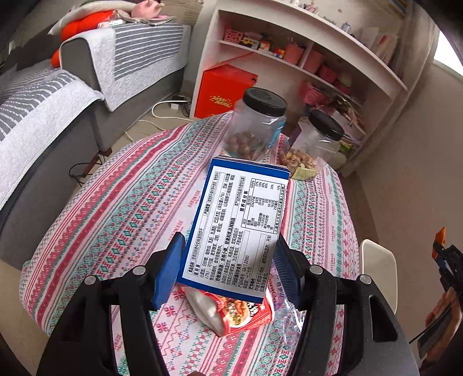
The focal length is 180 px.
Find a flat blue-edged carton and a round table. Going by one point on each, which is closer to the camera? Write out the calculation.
Flat blue-edged carton: at (237, 222), depth ≈ 10.8 cm
Round table: at (115, 208), depth ≈ 26.5 cm
Compare the depths: 10.8 < 26.5
Closer to the camera: flat blue-edged carton
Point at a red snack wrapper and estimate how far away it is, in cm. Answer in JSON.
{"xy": [243, 312], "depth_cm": 18.0}
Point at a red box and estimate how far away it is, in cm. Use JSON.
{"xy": [226, 89], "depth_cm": 80.2}
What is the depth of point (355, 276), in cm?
29.8
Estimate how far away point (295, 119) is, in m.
1.187
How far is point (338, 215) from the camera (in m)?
0.387
